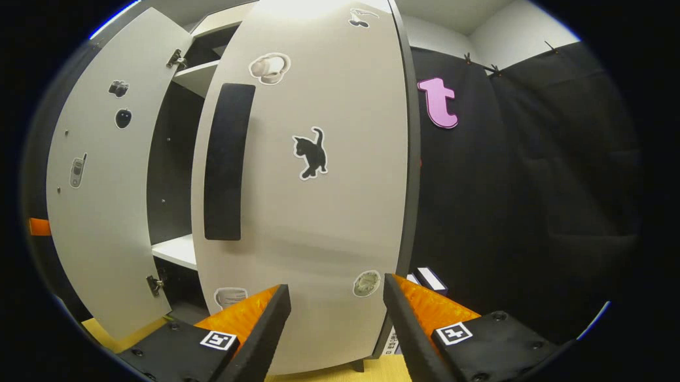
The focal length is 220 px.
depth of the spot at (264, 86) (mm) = 253
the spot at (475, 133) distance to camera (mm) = 789
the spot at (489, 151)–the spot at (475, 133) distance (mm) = 119
